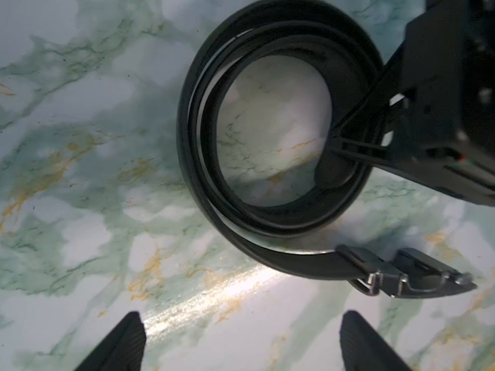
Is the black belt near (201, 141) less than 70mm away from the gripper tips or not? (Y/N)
N
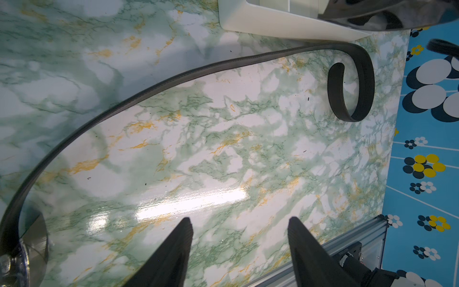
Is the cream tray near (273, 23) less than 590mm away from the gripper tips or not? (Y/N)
Y
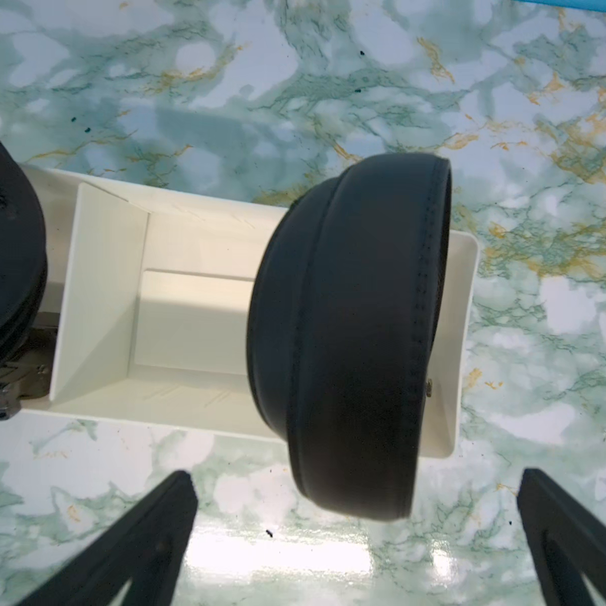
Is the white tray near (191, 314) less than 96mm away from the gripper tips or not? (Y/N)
N
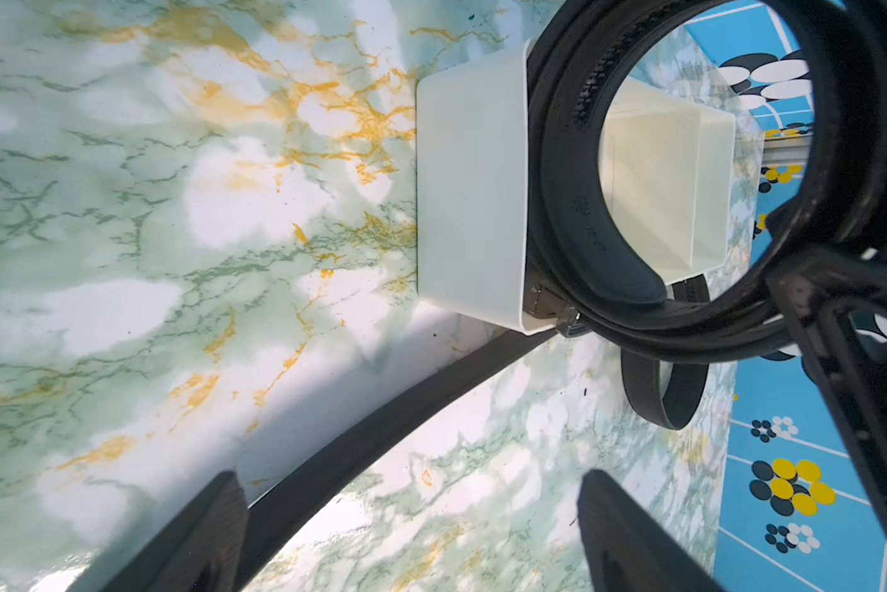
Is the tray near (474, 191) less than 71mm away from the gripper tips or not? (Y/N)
N
